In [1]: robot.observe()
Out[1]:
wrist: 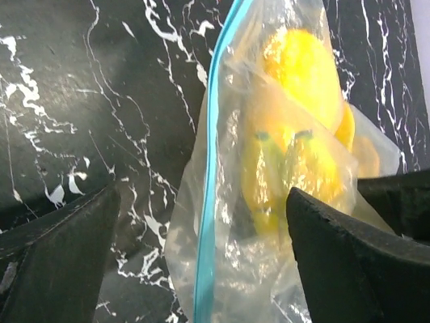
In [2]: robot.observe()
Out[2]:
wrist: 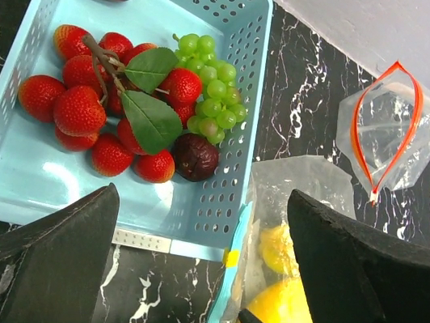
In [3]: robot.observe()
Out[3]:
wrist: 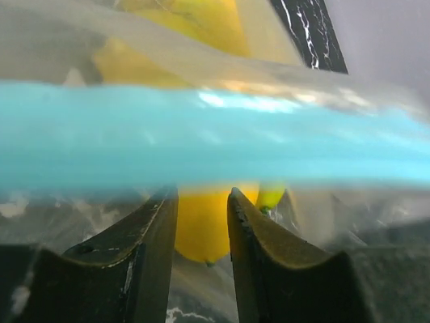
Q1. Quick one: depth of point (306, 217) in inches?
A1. 14.6 inches

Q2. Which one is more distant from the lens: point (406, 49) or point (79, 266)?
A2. point (406, 49)

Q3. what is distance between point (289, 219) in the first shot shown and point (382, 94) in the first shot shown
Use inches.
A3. 13.8 inches

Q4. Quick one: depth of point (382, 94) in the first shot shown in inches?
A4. 16.5 inches

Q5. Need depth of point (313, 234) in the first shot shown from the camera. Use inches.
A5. 4.5 inches

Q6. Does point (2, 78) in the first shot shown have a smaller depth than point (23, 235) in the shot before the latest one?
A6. no

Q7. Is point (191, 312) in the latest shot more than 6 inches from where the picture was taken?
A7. yes

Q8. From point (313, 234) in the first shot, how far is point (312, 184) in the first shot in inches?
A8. 2.8 inches

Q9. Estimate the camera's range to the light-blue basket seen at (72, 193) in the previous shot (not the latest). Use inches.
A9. 11.2 inches

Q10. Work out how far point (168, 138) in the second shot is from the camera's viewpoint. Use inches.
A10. 10.8 inches

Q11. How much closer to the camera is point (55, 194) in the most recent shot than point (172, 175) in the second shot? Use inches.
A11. 5.7 inches

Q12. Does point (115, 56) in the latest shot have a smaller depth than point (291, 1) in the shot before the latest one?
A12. yes

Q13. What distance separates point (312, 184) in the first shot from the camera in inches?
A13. 7.1 inches

